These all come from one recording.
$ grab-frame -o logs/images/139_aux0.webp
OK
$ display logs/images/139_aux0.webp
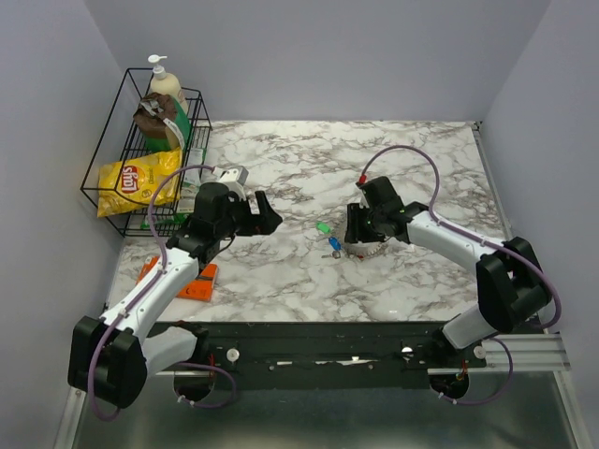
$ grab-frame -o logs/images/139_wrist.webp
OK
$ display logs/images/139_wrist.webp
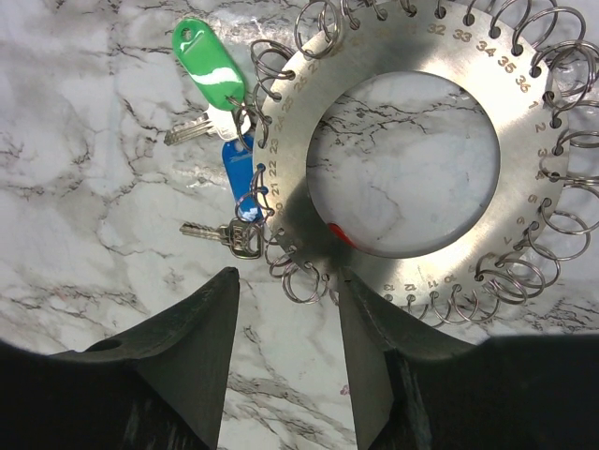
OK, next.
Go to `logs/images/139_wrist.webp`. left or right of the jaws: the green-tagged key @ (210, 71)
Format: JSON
{"answer": "left"}
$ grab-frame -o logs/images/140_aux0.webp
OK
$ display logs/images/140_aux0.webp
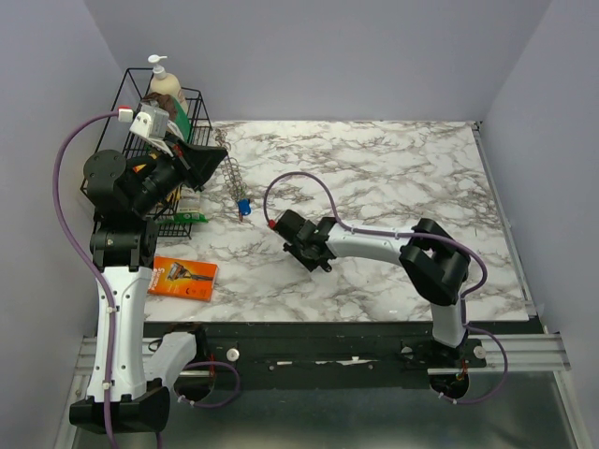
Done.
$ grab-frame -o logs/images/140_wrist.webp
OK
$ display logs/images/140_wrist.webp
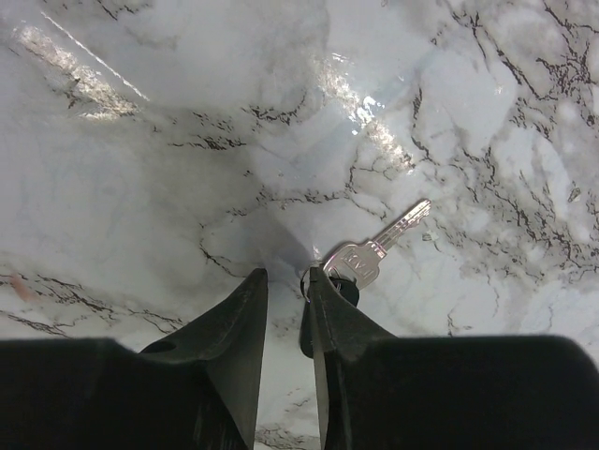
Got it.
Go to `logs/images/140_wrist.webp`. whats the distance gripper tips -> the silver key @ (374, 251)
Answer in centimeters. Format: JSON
{"answer_cm": 4}
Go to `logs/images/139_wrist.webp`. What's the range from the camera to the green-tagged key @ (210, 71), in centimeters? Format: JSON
{"answer_cm": 18}
